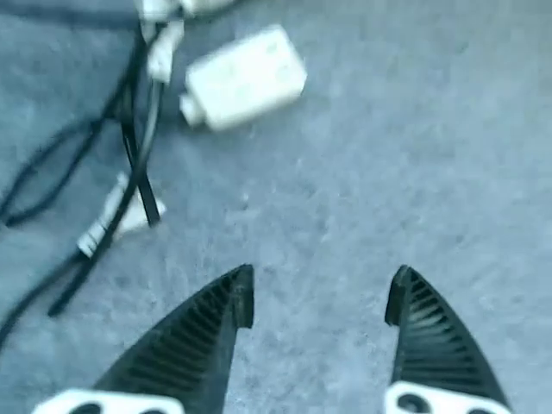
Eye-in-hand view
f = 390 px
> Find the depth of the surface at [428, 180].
About 8 inches.
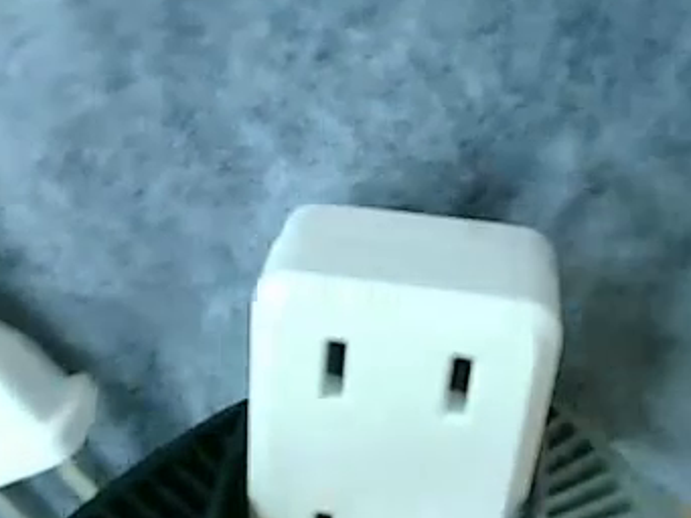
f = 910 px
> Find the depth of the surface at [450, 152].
About 4 inches.
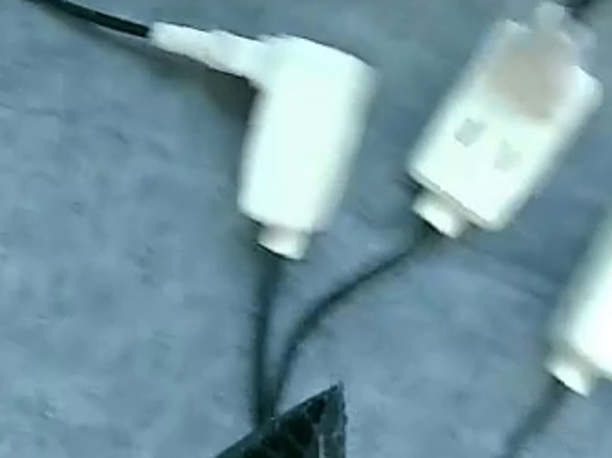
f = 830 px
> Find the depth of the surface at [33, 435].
About 10 inches.
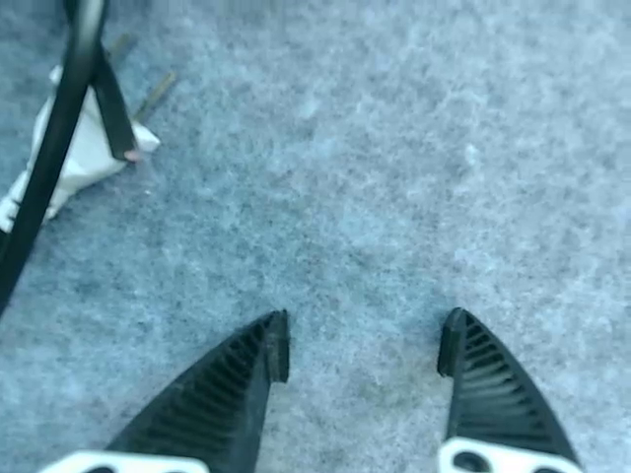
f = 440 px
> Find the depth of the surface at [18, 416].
About 4 inches.
